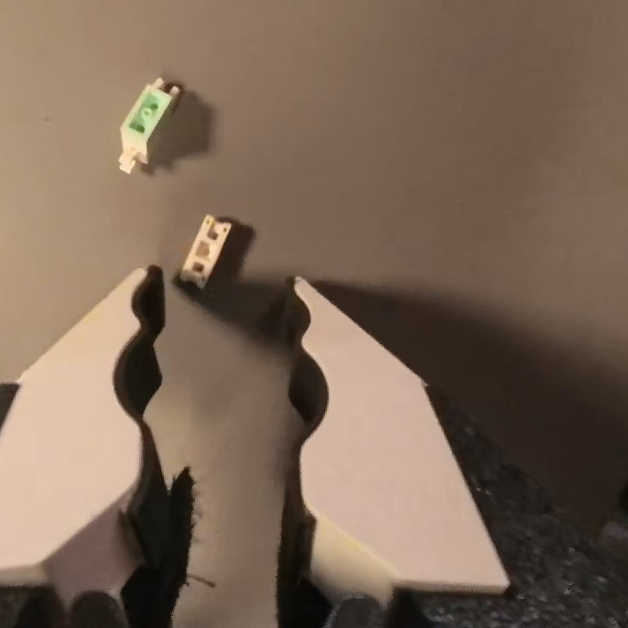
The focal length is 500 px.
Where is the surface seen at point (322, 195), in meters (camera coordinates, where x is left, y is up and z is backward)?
(0.000, 0.036, -0.160)

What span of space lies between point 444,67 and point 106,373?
136 millimetres

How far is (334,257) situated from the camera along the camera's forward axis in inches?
6.35

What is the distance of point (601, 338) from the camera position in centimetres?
17.7

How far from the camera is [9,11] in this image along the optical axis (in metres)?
0.140

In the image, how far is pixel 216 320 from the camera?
155 mm

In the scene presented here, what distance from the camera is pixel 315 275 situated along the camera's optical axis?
16.0 cm

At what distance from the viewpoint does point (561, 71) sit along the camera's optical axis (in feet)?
0.559

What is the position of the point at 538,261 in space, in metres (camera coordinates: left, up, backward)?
(-0.066, 0.016, -0.172)

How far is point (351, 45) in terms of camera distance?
0.522ft

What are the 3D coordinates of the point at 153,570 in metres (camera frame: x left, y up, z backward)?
(0.052, -0.082, -0.151)

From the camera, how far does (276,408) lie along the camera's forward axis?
160mm

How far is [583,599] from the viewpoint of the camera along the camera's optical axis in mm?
67
